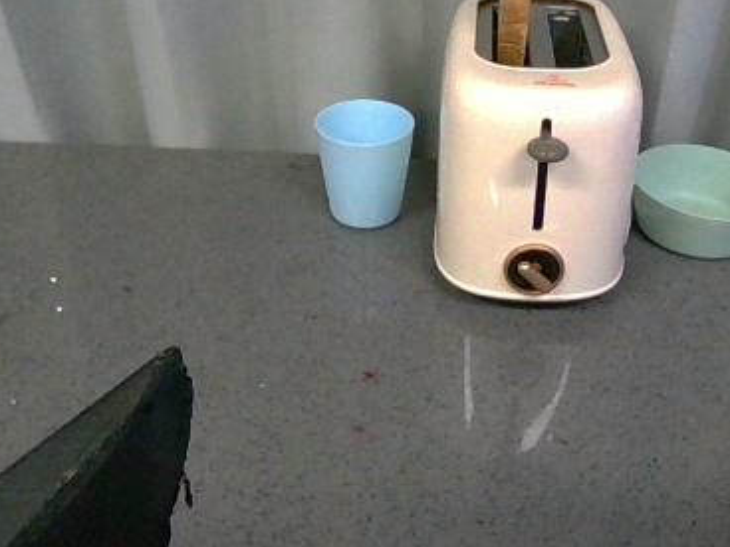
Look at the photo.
Relative to the camera, the toaster sits at a depth of 19 inches.
Relative to the end effector, the toaster falls on the right.
